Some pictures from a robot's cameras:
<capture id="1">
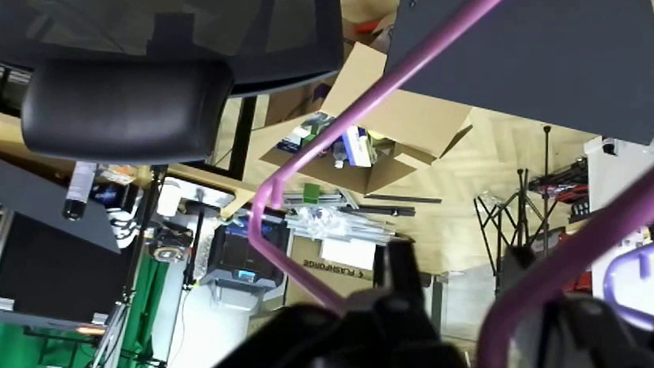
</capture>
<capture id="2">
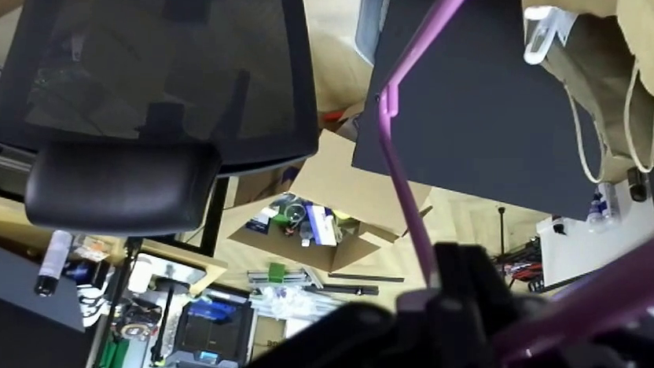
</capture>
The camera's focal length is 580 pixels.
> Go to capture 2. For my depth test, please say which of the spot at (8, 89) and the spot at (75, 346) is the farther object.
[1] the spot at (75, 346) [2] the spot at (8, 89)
[1] the spot at (75, 346)
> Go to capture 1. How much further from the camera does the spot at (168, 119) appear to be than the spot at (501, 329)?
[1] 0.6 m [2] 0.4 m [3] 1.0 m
[1] 0.6 m
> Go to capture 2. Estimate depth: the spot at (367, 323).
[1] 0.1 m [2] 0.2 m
[1] 0.1 m
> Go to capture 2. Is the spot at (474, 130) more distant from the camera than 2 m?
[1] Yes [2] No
[2] No
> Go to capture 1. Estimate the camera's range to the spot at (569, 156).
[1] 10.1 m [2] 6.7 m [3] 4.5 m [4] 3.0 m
[4] 3.0 m
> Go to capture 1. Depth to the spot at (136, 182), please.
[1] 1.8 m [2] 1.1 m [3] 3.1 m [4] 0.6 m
[1] 1.8 m
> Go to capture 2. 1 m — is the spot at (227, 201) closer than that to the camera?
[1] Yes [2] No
[2] No
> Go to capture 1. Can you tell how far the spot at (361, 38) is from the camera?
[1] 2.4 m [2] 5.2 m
[1] 2.4 m
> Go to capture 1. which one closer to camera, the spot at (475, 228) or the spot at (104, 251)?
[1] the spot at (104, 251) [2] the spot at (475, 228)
[1] the spot at (104, 251)
